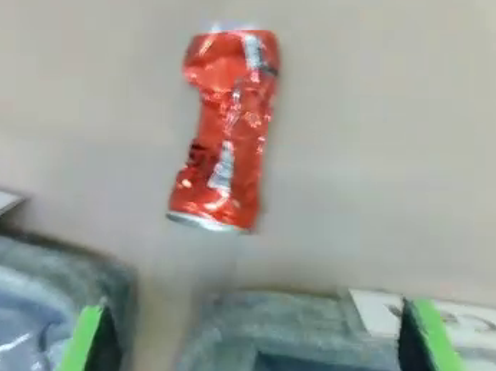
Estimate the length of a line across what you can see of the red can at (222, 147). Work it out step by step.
Actual span ~ 11.5 cm
Edges: (214, 230), (235, 30)
Apparent span = sqrt((235 - 214)**2 + (230 - 30)**2) = 201 px
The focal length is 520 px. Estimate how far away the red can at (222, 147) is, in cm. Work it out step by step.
Depth = focal length * actual span / apparent span = 520 * 11.5 / 201 = 29.8 cm
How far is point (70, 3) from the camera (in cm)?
34.7
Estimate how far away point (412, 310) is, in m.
0.13
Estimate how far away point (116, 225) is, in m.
0.33
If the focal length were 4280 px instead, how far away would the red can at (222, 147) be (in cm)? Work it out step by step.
Depth = focal length * actual span / apparent span = 4280 * 11.5 / 201 = 244.9 cm
